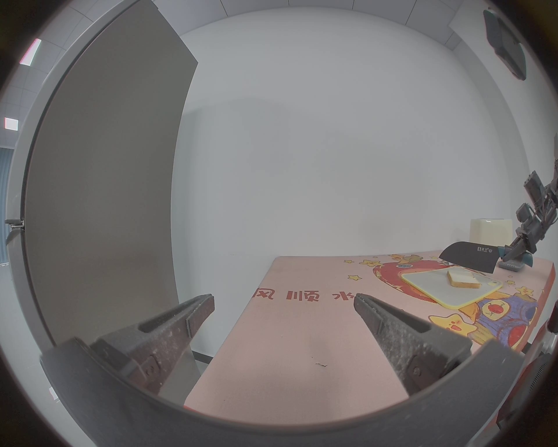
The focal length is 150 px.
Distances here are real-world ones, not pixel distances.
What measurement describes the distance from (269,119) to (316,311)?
709mm

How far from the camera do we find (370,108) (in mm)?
545

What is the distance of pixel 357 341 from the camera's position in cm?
14.6

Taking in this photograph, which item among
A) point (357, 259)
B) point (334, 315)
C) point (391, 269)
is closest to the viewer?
point (334, 315)

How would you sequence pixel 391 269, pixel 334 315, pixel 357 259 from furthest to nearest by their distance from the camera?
pixel 357 259 → pixel 391 269 → pixel 334 315

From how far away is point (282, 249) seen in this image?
1.929 ft

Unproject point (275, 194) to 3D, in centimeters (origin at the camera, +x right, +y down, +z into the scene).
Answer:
(-1.5, -10.8, 59.2)

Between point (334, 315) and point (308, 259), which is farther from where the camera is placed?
point (308, 259)

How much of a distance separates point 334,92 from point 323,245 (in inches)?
28.18

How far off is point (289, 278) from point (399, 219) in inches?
21.24

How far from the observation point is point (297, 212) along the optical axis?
0.584 metres

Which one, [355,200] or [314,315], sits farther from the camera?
[355,200]

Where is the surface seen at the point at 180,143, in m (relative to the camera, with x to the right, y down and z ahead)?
(-0.498, -0.399, 0.632)

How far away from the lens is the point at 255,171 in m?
0.598

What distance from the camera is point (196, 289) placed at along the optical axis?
0.624m

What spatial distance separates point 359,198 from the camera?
22.08 inches

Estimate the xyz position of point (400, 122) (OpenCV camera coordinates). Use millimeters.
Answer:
(599, -488, 531)

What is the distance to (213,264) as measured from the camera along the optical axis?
615 mm

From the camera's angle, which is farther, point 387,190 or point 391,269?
point 387,190

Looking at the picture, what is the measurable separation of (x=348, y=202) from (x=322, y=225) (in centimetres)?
13.9

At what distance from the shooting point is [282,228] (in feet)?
1.930

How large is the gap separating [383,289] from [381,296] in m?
0.039

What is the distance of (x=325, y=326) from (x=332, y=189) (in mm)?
496
